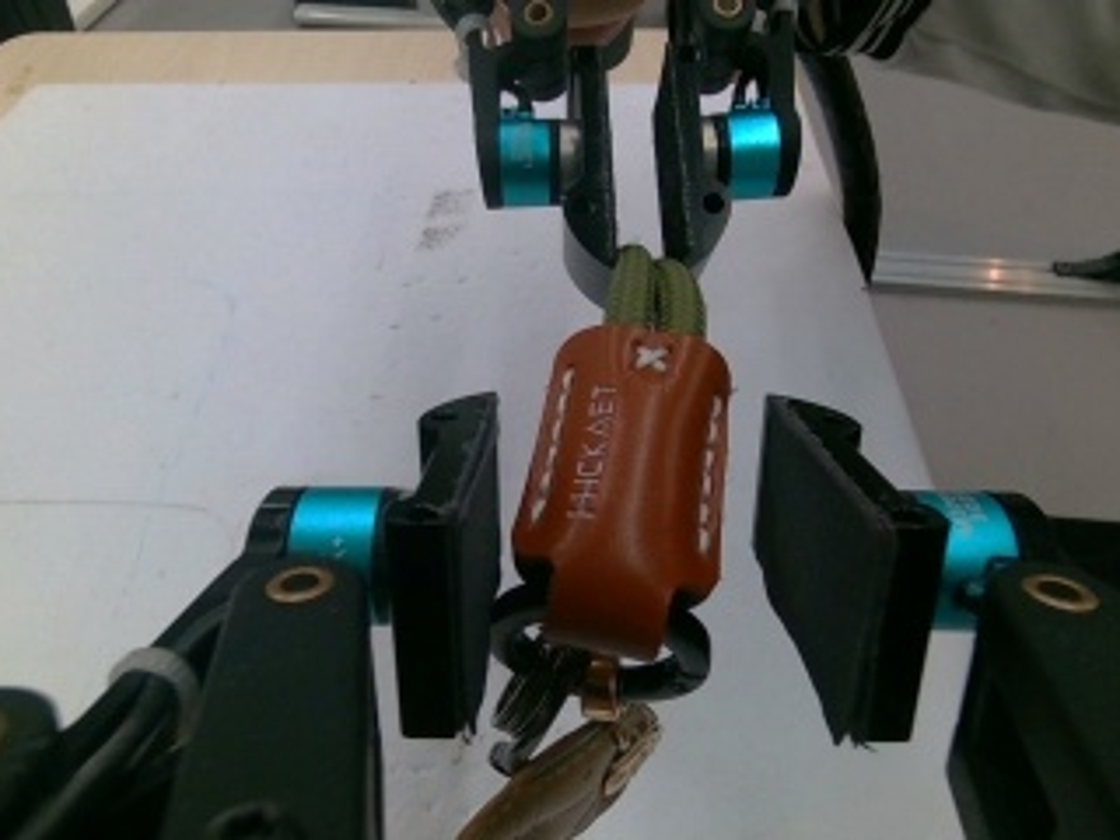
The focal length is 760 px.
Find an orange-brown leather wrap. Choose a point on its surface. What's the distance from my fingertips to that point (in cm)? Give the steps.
Where the fingertips would meet: at (626, 462), depth ≈ 11.2 cm
Orange-brown leather wrap: at (621, 502), depth ≈ 7.7 cm
Ahead = object depth − fingertip depth = 7.7 − 11.2 = -3.5 cm
Right of the fingertips ≈ -0.4 cm
Down from the fingertips ≈ 0.2 cm
Distance = √(ahead² + right² + down²) = √((-3.5)² + (-0.4)² + 0.2²) = 3.5 cm
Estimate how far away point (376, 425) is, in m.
0.316
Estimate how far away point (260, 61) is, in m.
0.559
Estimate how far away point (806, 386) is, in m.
0.327
